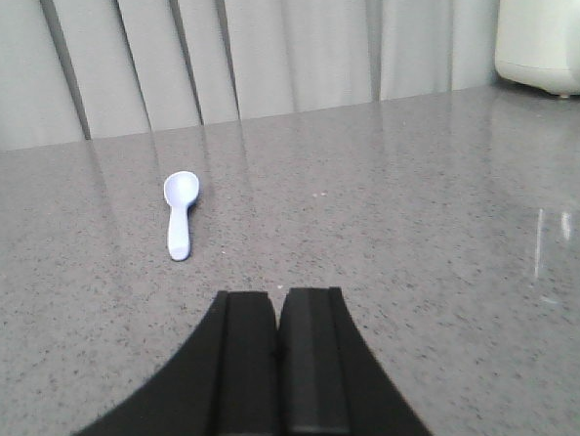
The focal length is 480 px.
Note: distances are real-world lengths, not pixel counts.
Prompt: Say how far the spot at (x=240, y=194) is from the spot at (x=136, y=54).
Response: ~349 mm

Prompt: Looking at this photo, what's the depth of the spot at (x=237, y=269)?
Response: ~365 mm

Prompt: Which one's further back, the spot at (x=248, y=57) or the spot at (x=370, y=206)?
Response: the spot at (x=248, y=57)

